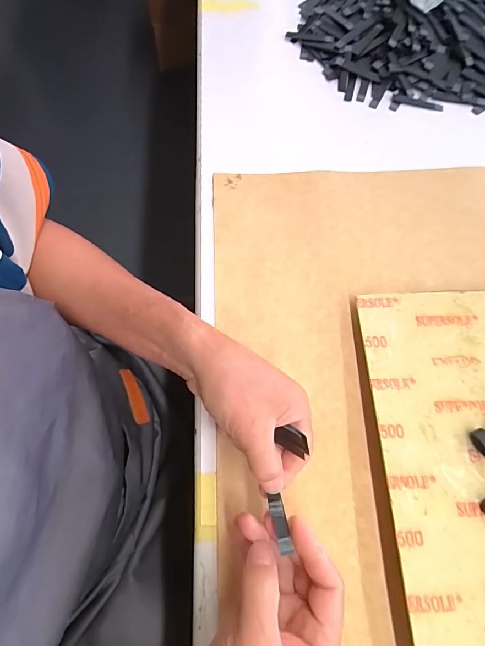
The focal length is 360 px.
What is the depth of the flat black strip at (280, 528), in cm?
24.5
